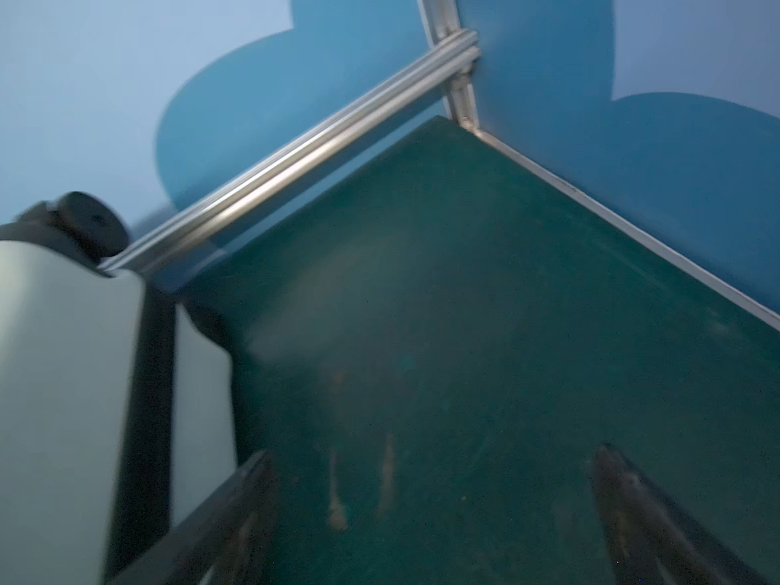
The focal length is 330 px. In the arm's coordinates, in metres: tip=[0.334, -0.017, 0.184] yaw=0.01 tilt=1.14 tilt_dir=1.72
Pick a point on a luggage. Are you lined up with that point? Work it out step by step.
Luggage: pixel (35, 386)
Going straight down, the gripper lands at: (497, 521)
Offset right in the picture ~ -0.228 m
Offset up in the picture ~ 0.054 m
Picture right, in the arm's axes = (cos(yaw), sin(yaw)) = (cos(0.01), sin(0.01)) = (1.000, 0.010)
Picture up, in the arm's axes = (-sin(yaw), cos(yaw)) = (-0.010, 1.000)
Move = offset right * picture right + offset up * picture up = -0.228 * (1.000, 0.010) + 0.054 * (-0.010, 1.000) = (-0.229, 0.052) m
Goal = tip + move = (0.334, -0.017) + (-0.229, 0.052) = (0.105, 0.035) m
Length of the move = sqrt((-0.229)**2 + 0.052**2) = 0.235 m
Lined up (within 0.02 m)? 0.235 >= 0.02, so no
